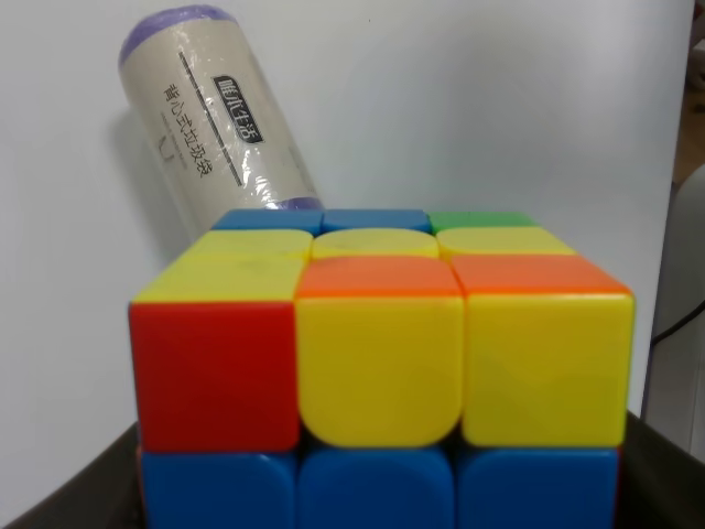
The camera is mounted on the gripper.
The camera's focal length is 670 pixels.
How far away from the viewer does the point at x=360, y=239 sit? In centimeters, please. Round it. 10
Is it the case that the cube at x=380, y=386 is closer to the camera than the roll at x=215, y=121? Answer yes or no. yes
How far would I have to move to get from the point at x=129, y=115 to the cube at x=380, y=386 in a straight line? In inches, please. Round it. 12
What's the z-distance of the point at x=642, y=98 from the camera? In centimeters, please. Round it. 36
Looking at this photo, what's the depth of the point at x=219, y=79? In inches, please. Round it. 11
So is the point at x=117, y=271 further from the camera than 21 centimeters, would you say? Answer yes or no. yes
